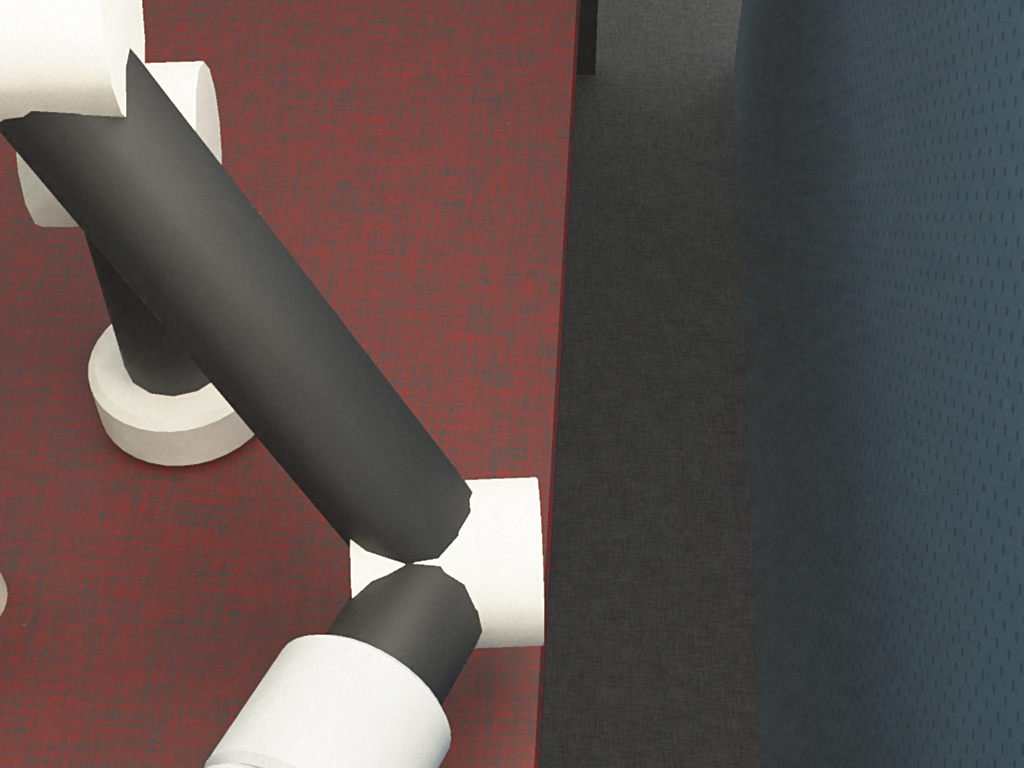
Out of the point at [140, 130] and the point at [682, 740], the one further from the camera is the point at [682, 740].
The depth at the point at [477, 639] is 62.7 cm.
Measured in 3D, the distance from the point at [477, 639] to the point at [518, 703] is 10.2 cm.
The camera sees the point at [185, 366] at a depth of 77.1 cm.
The estimated depth of the point at [518, 703] from the camera is 71.9 cm.
Along the camera's viewing axis, the point at [511, 632] is 63.2 cm out.
The point at [319, 275] has a depth from the camera of 88.1 cm.
